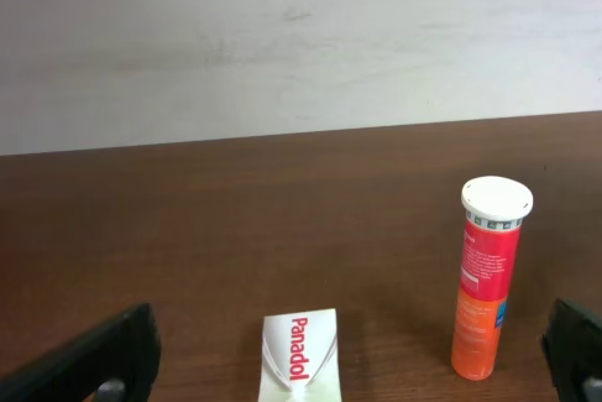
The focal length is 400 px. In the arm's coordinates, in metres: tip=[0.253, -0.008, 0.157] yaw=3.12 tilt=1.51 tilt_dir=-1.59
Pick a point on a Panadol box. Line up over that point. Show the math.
Panadol box: pixel (298, 351)
Where the gripper would land: below the picture
Error right in the picture ≈ -0.042 m
Error up in the picture ≈ 0.097 m
Picture right, in the arm's axes = (cos(yaw), sin(yaw)) = (cos(3.12), sin(3.12)) = (-1.000, 0.022)
Picture up, in the arm's axes = (-sin(yaw), cos(yaw)) = (-0.022, -1.000)
Move = error right * picture right + error up * picture up = -0.042 * (-1.000, 0.022) + 0.097 * (-0.022, -1.000) = (0.040, -0.098) m
Target = tip + move = (0.253, -0.008) + (0.040, -0.098) = (0.293, -0.106) m
Distance to move = sqrt(0.040^2 + (-0.098)^2) = 0.106 m
Lined up to begin with (within 0.02 m)? 0.106 >= 0.02, so no
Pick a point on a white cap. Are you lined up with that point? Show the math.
White cap: pixel (497, 197)
Where the gripper would land: below the picture
Error right in the picture ≈ 0.070 m
Error up in the picture ≈ 0.104 m
Picture right, in the arm's axes = (cos(yaw), sin(yaw)) = (cos(3.12), sin(3.12)) = (-1.000, 0.022)
Picture up, in the arm's axes = (-sin(yaw), cos(yaw)) = (-0.022, -1.000)
Move = error right * picture right + error up * picture up = 0.070 * (-1.000, 0.022) + 0.104 * (-0.022, -1.000) = (-0.072, -0.102) m
Target = tip + move = (0.253, -0.008) + (-0.072, -0.102) = (0.181, -0.110) m
Distance to move = sqrt((-0.072)^2 + (-0.102)^2) = 0.125 m
Lined up (within 0.02 m)? 0.125 >= 0.02, so no
